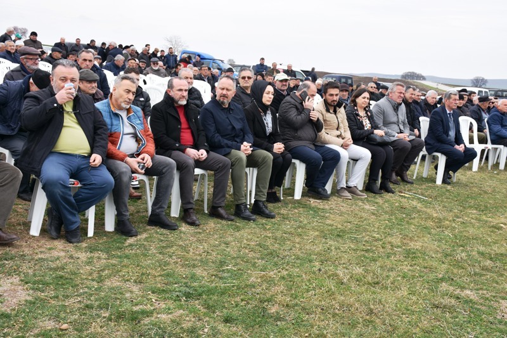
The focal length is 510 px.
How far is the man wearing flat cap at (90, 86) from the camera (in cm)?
493.0
